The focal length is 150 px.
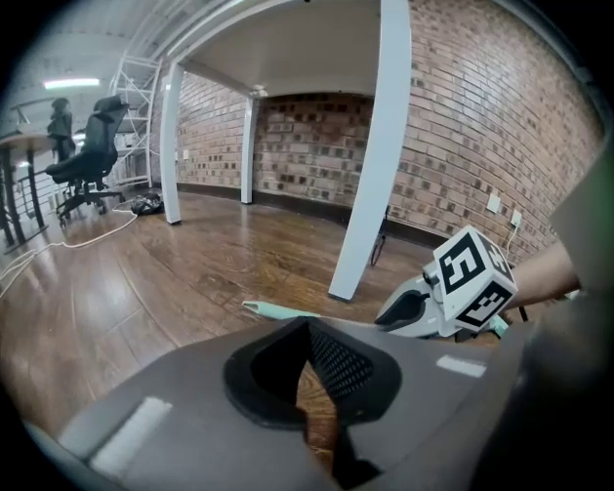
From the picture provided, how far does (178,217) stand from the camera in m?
0.512

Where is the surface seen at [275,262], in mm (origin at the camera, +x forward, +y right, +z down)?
(397, -86, 46)

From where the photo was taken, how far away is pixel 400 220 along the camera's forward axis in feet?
2.342

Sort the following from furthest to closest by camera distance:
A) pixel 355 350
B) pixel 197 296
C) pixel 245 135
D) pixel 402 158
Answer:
1. pixel 245 135
2. pixel 402 158
3. pixel 197 296
4. pixel 355 350

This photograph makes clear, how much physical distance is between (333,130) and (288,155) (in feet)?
0.956

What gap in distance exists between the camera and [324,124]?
649 mm

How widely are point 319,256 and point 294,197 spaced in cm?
53.0

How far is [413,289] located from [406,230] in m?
0.667

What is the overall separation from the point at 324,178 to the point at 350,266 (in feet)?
2.145

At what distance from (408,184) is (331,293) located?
0.709m

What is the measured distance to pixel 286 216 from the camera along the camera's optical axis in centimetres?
79.4

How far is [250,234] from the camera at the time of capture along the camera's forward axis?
1.724ft

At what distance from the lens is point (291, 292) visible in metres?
0.307

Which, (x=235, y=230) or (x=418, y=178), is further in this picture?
(x=418, y=178)

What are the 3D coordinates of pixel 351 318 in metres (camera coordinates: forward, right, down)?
(0.263, 0.088, 0.143)

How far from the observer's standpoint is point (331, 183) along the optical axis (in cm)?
76.9

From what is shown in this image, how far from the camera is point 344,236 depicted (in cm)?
64.3

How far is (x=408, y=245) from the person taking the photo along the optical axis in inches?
26.81

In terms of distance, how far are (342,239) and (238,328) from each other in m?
0.503

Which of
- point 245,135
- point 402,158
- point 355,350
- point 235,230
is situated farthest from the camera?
point 245,135

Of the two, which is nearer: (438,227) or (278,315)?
(278,315)

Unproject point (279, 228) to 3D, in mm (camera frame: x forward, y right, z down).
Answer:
(613, -116, -71)

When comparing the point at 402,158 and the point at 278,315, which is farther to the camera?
the point at 402,158
